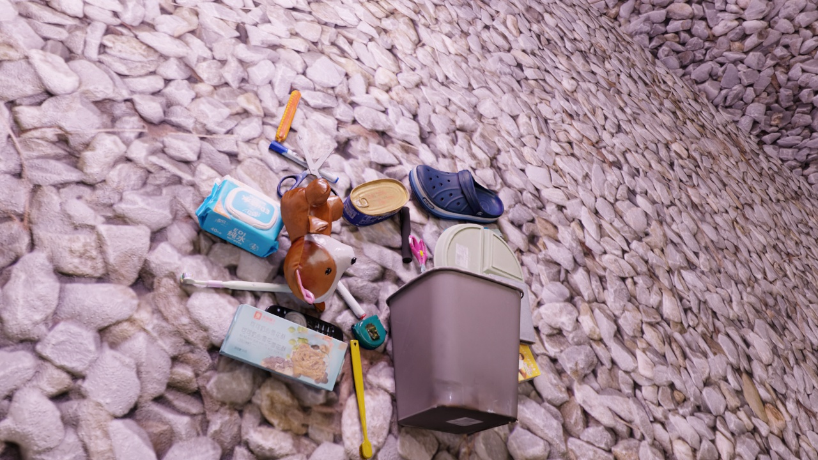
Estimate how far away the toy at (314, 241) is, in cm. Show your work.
Edge pixels: (292, 188), (322, 311)
Real size across the view ≈ 20.3 cm
Size in the image = √((322 - 292)² + (311 - 188)²) = 127 px
Focal length ≈ 590 px
Depth = focal length × real size / size in the image = 590 × 20.3 / 127 = 94.3 cm
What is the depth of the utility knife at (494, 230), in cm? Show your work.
Edge pixels: (445, 228), (501, 232)
Real size across the view ≈ 12.3 cm
Size in the image = √((501 - 445)² + (232 - 228)²) = 56 px
Depth = focal length × real size / size in the image = 590 × 12.3 / 56 = 129.6 cm
